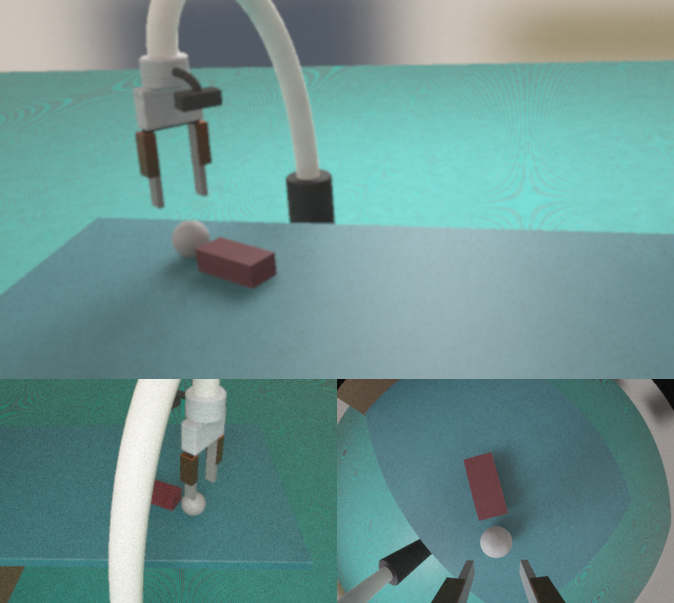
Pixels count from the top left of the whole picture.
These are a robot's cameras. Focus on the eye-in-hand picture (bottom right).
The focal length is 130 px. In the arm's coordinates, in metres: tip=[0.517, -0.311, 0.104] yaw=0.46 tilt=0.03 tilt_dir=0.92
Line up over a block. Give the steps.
Block: at (485, 486)
Where the gripper would land: (496, 556)
Offset right in the image ≈ -0.017 m
Offset up in the image ≈ 0.120 m
Image right, in the arm's axes = (cos(yaw), sin(yaw)) = (cos(0.46), sin(0.46)) = (0.896, 0.444)
Image up, in the arm's axes = (-sin(yaw), cos(yaw)) = (-0.444, 0.896)
Move = offset right × image right + offset up × image up = -0.017 × (0.896, 0.444) + 0.120 × (-0.444, 0.896) = (-0.069, 0.100) m
New position = tip + move = (0.517, -0.311) + (-0.069, 0.100) = (0.448, -0.211) m
Distance to move = √((-0.069)² + 0.100²) = 0.121 m
Lined up before the move (within 0.02 m)? 0.121 ≥ 0.02, so no
